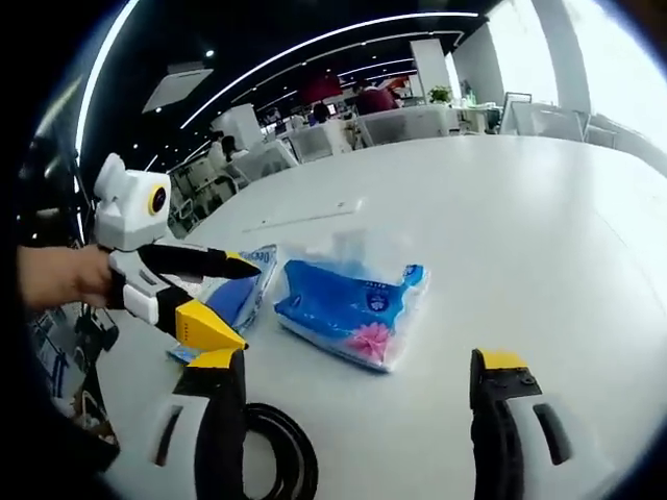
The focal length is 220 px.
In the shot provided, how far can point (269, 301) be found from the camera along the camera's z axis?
280 millimetres

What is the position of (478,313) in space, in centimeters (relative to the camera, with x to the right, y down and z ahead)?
(12.3, 5.8, 18.4)

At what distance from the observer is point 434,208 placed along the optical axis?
354mm

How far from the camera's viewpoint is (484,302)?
190mm

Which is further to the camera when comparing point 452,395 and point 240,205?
point 240,205

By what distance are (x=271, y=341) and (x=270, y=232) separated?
0.288 m

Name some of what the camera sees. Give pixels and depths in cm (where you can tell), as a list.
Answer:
- white power strip [313,217]: 45.3 cm
- white table [500,219]: 28.2 cm
- blue tissue pack [348,307]: 18.8 cm
- black ring [279,452]

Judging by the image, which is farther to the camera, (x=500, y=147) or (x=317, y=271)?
(x=500, y=147)

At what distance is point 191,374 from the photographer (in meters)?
0.066

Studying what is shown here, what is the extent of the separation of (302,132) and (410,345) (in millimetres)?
2761

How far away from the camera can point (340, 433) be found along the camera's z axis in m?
0.131

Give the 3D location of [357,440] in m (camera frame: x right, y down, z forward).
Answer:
(0.005, 0.144, 0.125)

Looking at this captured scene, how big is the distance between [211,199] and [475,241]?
188.80 inches

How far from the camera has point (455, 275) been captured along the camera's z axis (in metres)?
0.229

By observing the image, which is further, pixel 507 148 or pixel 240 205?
pixel 240 205

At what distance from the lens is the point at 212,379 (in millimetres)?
67

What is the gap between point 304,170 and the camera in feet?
2.914

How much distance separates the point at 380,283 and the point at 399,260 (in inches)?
4.16
